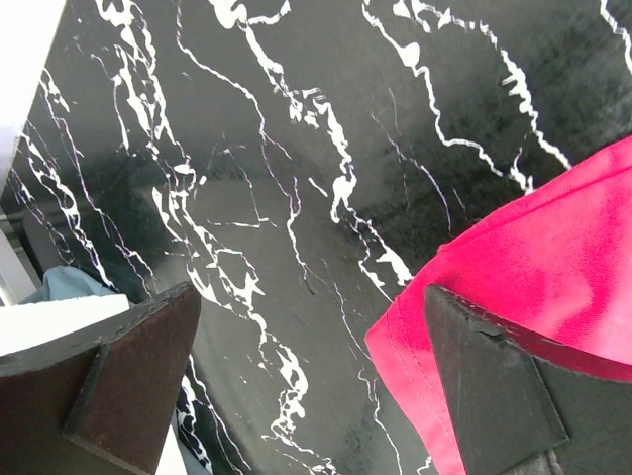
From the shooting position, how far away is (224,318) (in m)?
0.233

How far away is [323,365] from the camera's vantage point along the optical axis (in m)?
0.198

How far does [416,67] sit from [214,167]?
0.114 m

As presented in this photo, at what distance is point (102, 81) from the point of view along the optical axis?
241 mm

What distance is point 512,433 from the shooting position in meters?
0.083

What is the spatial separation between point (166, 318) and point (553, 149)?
0.130 m

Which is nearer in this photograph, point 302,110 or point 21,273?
point 302,110

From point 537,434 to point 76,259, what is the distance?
1.135 ft

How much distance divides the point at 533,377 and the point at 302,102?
5.27 inches

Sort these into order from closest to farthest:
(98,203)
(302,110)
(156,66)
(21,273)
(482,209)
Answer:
(482,209) → (302,110) → (156,66) → (98,203) → (21,273)

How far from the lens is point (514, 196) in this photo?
0.131 meters

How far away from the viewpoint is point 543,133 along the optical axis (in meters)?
0.122

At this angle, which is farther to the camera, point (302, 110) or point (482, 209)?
point (302, 110)

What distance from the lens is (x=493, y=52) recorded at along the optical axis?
0.124m

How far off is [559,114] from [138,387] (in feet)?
0.469

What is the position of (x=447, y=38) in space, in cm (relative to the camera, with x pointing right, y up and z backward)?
(4.4, 6.6, -13.1)

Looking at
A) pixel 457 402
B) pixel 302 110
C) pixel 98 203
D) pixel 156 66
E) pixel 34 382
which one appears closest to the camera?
pixel 34 382

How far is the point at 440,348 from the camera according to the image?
131 millimetres

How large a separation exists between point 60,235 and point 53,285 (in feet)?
0.146

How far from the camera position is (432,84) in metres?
0.137

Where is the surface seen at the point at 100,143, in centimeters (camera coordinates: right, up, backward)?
(-14.3, 6.2, -26.0)

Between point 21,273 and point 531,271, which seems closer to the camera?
point 531,271

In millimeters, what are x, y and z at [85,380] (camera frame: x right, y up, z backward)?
(-46, -28, -77)
